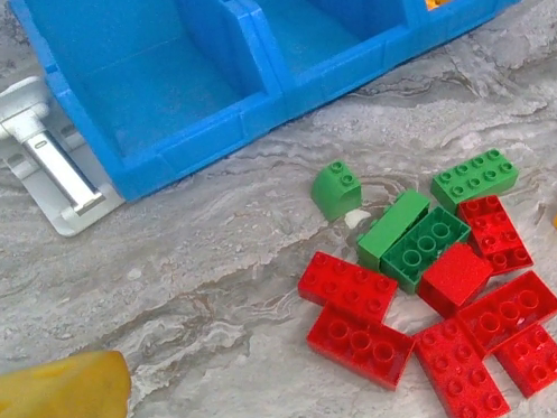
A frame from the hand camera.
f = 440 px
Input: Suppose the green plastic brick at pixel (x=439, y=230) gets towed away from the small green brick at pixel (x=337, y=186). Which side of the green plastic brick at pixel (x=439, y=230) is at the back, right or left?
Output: left
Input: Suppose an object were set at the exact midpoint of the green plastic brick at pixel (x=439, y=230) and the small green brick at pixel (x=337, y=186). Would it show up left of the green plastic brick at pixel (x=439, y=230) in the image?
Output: yes
